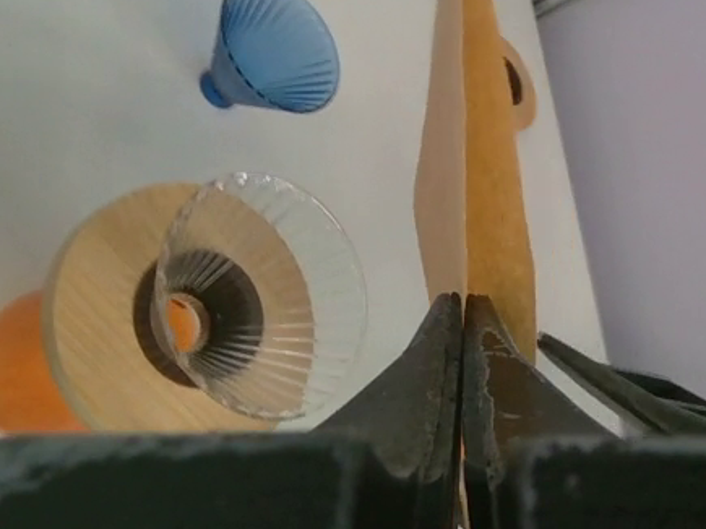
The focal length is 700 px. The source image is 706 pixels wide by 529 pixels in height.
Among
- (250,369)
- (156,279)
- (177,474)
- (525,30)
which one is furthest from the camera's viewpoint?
(525,30)

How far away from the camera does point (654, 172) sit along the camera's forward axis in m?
0.854

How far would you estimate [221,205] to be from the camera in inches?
12.30

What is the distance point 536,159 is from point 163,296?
0.636 m

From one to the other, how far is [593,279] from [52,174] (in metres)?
0.694

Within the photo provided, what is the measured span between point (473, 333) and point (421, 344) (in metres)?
0.010

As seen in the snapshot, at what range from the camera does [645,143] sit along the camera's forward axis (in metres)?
0.862

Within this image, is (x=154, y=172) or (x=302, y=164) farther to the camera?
(x=302, y=164)

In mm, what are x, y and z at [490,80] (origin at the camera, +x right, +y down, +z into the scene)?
(26, -35, 129)

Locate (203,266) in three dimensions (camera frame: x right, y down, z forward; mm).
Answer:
(-64, 1, 324)

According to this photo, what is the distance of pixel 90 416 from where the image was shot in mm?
277

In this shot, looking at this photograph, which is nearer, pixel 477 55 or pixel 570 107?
pixel 477 55

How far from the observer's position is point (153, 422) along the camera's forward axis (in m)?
0.289

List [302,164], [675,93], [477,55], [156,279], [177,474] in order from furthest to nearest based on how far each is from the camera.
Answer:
[675,93] > [302,164] > [156,279] > [477,55] > [177,474]

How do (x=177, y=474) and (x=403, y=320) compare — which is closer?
(x=177, y=474)

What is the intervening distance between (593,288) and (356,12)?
1.610 feet

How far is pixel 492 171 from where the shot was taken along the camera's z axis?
0.429ft

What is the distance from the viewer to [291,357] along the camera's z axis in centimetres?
33.7

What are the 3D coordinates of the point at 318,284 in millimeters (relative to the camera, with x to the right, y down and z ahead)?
(-14, 9, 336)

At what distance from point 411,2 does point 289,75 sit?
0.917 ft

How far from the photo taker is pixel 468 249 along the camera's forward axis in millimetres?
132

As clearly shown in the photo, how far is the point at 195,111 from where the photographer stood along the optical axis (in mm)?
513

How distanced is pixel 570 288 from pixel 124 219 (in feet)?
2.063
